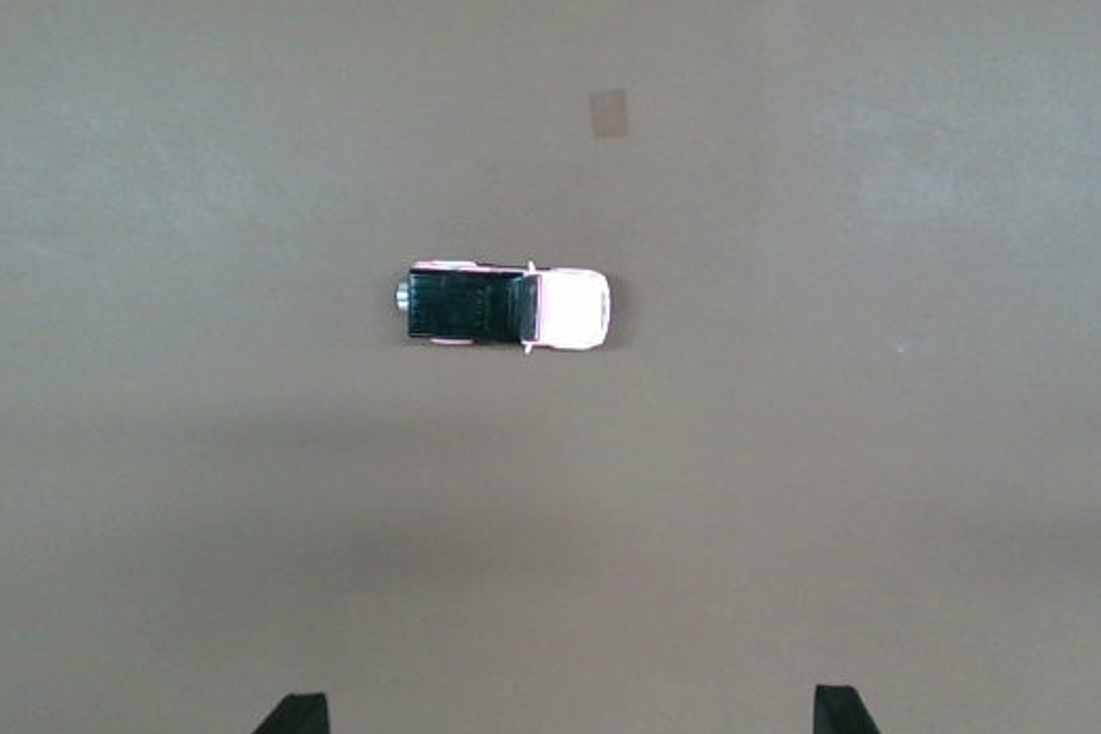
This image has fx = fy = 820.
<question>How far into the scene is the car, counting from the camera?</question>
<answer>About 51.7 centimeters.</answer>
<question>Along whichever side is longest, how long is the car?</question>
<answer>About 13.5 centimeters.</answer>
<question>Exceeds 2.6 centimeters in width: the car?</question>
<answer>Yes.</answer>
